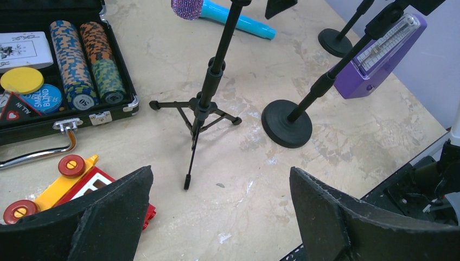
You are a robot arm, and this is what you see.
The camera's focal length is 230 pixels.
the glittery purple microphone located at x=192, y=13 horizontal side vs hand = left
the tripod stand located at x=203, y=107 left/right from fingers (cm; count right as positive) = -3.3
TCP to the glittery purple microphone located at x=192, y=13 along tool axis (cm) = 21.7
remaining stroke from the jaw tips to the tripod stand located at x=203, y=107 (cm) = 16.3
